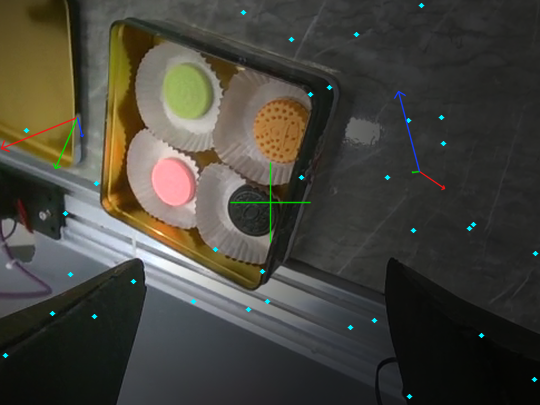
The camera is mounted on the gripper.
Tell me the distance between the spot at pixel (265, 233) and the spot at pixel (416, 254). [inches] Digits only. 4.9
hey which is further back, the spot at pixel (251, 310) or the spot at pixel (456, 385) spot at pixel (251, 310)
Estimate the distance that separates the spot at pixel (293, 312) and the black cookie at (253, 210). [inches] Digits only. 4.4
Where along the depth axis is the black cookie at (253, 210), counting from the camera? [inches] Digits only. 14.5
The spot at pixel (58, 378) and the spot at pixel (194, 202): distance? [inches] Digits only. 12.6
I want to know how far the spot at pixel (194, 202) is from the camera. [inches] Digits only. 16.1
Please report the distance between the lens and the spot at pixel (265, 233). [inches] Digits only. 14.7
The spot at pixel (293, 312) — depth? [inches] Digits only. 16.1
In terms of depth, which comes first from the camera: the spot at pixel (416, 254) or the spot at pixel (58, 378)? spot at pixel (58, 378)
